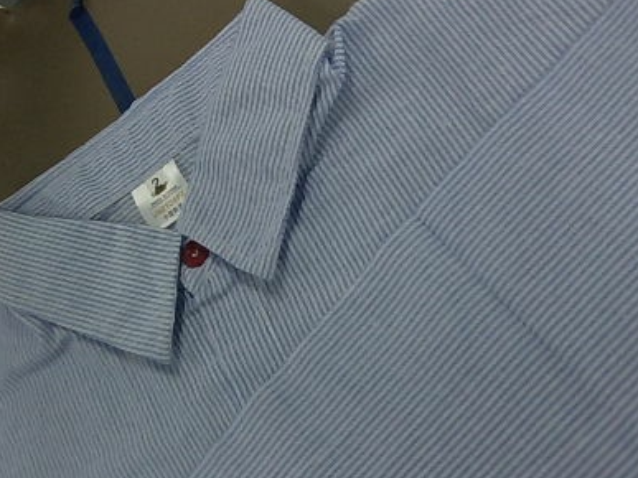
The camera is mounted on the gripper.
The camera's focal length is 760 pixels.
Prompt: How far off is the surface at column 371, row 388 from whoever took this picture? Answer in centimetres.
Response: 28.1

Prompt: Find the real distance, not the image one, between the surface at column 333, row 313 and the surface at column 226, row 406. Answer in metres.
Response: 0.057

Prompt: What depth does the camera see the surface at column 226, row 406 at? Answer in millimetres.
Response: 301

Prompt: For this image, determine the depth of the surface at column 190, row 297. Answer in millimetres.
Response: 317

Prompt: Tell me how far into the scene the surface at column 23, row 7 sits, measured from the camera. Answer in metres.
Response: 0.382

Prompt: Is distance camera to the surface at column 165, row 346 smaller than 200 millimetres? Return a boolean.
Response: False

